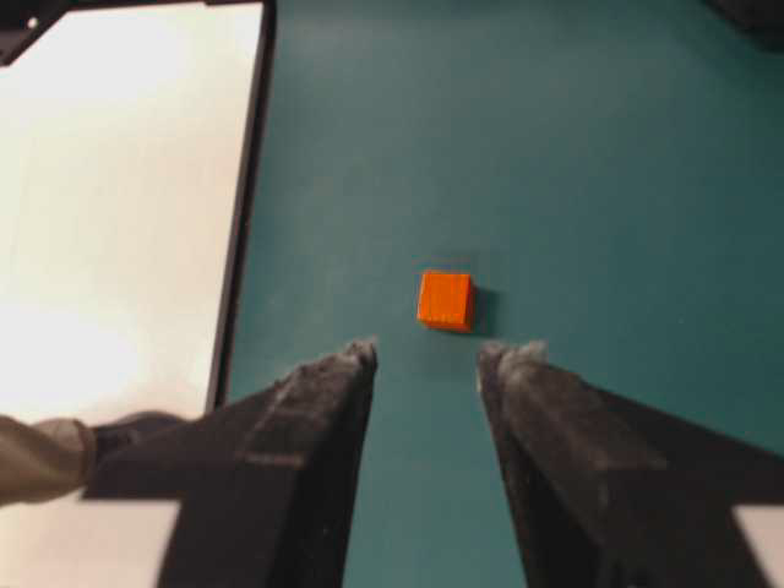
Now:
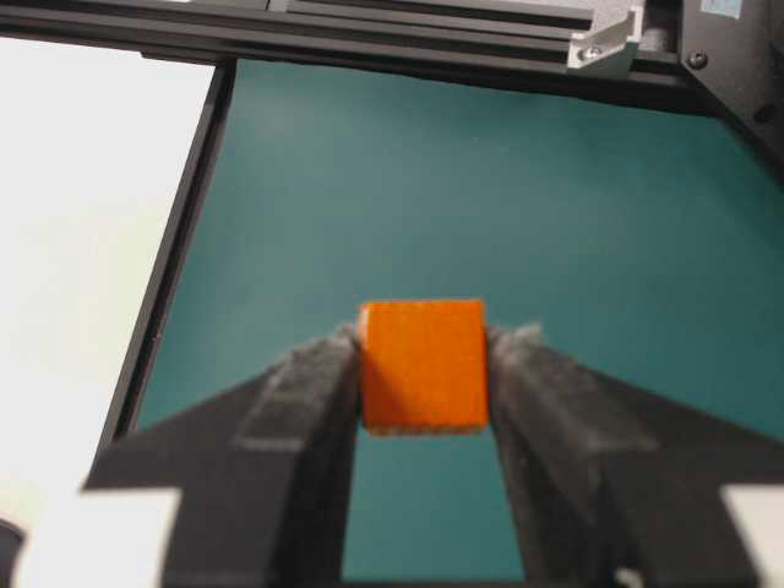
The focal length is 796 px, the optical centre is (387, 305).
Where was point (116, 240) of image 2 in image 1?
[199, 104]
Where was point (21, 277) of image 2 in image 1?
[137, 144]
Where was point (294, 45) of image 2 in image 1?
out of view
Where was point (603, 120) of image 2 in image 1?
out of view
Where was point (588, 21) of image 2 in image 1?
out of view
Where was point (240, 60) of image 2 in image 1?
out of view
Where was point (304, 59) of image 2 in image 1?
out of view
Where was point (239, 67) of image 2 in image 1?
out of view
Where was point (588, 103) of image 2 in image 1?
out of view
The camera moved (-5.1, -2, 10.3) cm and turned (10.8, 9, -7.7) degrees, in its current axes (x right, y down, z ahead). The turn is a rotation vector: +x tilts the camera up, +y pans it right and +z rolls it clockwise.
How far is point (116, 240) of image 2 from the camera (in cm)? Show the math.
In image 1: (199, 104)
Lens distortion: small
Without the rotation = (199, 104) rotated by (-10.8, -9, 7.7) degrees = (89, 220)
Disparity in x = 89 − 116 = -27 px
Pixels from centre = 89 − 387 = -298 px
Depth = (focal length × move right − pixels from centre × move ahead) / disparity = (796 × (-5.1) − (-298) × 10.3) / (-27) = (-4059.6 − (-3069.4)) / (-27) = -990.2 / (-27) = 36.7 cm
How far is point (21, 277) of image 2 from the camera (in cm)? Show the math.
In image 1: (137, 144)
Lens distortion: small
Without the rotation = (137, 144) rotated by (-10.8, -9, 7.7) degrees = (15, 249)
Disparity in y = 249 − 277 = -28 px
Pixels from centre = 249 − 305 = -56 px
Depth = (focal length × move down − pixels from centre × move ahead) / disparity = (796 × (-2) − (-56) × 10.3) / (-28) = (-1592 − (-576.8)) / (-28) = -1015.2 / (-28) = 36.3 cm
